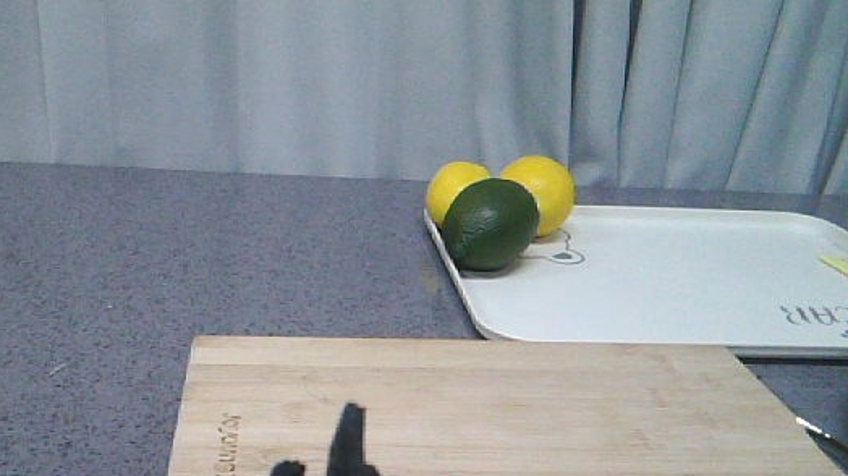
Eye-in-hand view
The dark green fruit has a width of 7.0 cm.
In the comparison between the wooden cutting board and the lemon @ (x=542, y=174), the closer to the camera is the wooden cutting board.
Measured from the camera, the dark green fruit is 58.6 cm away.
